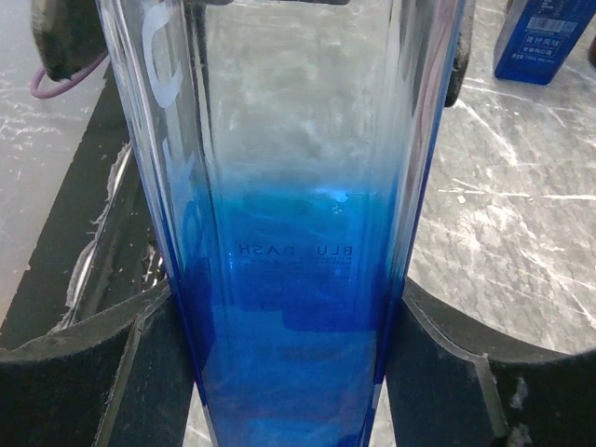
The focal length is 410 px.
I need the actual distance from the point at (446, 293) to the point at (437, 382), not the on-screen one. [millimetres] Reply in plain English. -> The segment joining the point at (446, 293) and the point at (437, 382) has a length of 268 mm.
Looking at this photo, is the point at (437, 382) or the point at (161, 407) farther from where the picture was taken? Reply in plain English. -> Of the pair the point at (437, 382) and the point at (161, 407), the one farther out is the point at (161, 407).
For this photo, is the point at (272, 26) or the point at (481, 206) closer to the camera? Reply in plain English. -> Out of the point at (272, 26) and the point at (481, 206), closest to the camera is the point at (272, 26).
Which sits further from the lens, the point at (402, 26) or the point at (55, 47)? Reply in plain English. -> When the point at (55, 47) and the point at (402, 26) are compared by camera distance, the farther is the point at (55, 47).
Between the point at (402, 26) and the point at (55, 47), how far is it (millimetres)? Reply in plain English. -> Taking depth into account, the point at (55, 47) and the point at (402, 26) are 74 mm apart.
